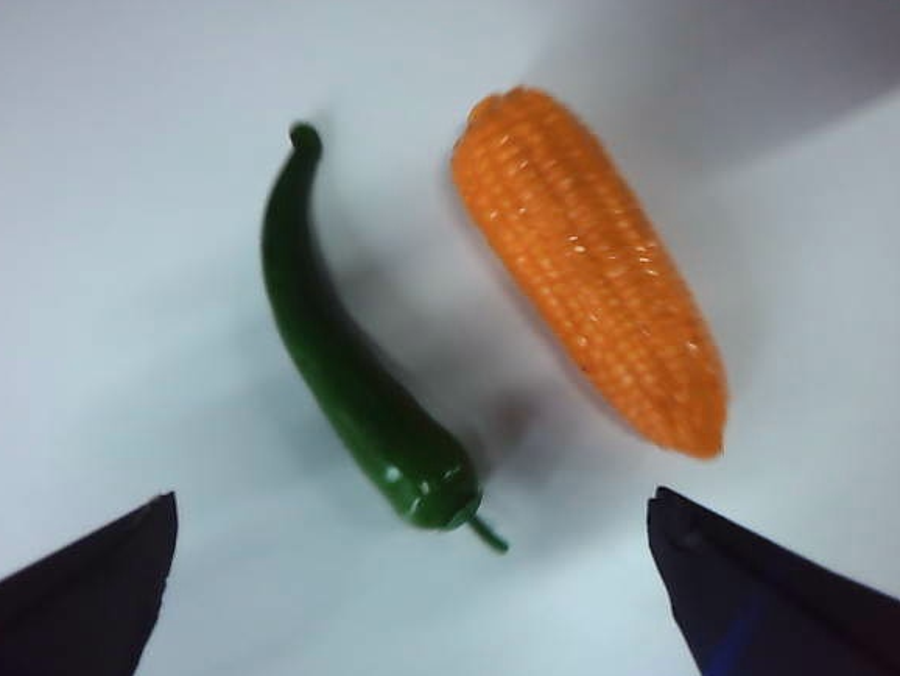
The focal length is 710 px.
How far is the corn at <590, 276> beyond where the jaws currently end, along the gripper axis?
Still 3.9 inches.
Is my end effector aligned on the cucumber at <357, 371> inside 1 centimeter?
No.
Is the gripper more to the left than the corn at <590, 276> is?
Yes.
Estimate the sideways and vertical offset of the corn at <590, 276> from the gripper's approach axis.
You'd move 2.1 inches to the right and 0.9 inches up.
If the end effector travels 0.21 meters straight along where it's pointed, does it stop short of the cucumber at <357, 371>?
No.
